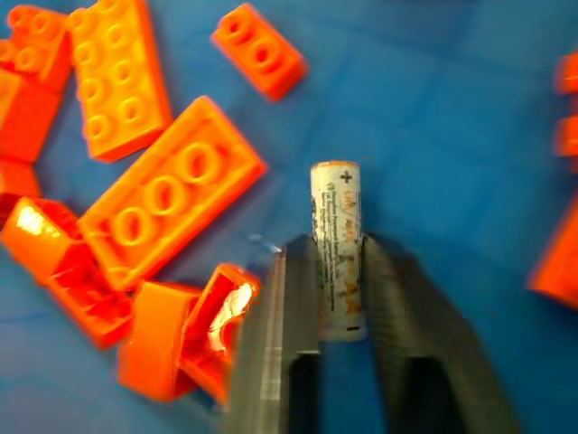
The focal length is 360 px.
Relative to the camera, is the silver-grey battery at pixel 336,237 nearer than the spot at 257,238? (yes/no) yes
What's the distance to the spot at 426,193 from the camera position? 11 cm
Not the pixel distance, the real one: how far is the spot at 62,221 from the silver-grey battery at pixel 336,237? 10 cm
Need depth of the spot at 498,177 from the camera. 10 cm
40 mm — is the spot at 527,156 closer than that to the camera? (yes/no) no
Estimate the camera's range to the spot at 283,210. 12 cm
